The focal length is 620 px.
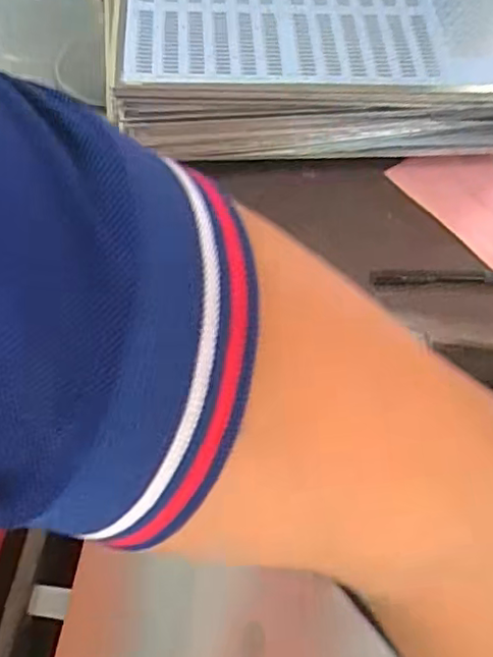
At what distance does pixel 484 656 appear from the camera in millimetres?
137

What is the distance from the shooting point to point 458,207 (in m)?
0.54

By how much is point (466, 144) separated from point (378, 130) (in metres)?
0.09

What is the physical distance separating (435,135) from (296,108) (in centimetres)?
13.1

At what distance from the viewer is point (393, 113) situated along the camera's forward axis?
51.5cm

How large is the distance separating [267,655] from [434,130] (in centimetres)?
43.4

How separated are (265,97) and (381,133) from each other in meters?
0.12

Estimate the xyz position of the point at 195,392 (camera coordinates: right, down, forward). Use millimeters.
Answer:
(-9, 12, 114)

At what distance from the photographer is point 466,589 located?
0.433 ft

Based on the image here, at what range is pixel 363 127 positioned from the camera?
530 millimetres

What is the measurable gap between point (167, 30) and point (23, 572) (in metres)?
0.45

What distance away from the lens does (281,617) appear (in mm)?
307

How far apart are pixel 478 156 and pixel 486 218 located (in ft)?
0.22

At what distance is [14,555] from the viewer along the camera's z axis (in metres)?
0.37

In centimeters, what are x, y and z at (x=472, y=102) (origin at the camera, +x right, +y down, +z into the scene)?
(18.5, -18.5, 50.7)

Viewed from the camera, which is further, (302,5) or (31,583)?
(302,5)

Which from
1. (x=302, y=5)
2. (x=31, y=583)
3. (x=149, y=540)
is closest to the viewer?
(x=149, y=540)

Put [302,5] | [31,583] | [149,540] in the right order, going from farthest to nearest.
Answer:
1. [302,5]
2. [31,583]
3. [149,540]

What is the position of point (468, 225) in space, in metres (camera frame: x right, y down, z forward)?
(0.191, -0.089, 0.534)

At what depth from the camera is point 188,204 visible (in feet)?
0.40

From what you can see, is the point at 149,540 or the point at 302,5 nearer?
the point at 149,540

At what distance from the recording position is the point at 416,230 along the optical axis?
537 mm
